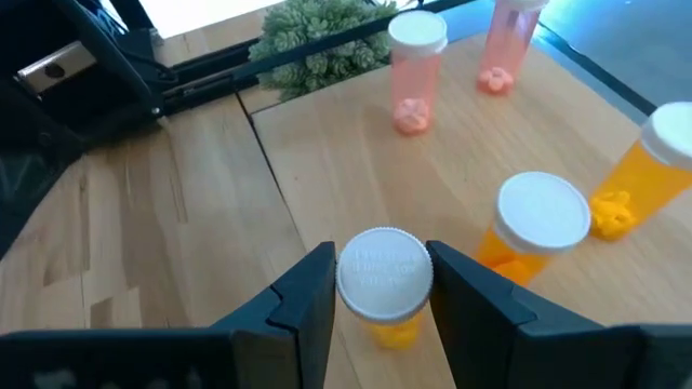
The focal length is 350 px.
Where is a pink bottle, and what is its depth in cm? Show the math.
Position in the image: (418, 26)
Edges: (391, 74), (438, 71)
Size in the image = sqrt((438 - 391)^2 + (74 - 71)^2) = 47 px
Real size ≈ 2.3 cm
Distance from the camera = focal length * real size / size in the image = 350 * 2.3 / 47 = 17.1 cm
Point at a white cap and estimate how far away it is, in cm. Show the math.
Position in the image: (385, 264)
Edges: (384, 228), (384, 322)
Size in the image = 322 - 228 = 94 px
Real size ≈ 2.5 cm
Distance from the camera = focal length * real size / size in the image = 350 * 2.5 / 94 = 9.3 cm
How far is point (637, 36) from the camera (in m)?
1.70
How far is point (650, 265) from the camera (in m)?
0.15
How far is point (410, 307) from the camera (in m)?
0.09
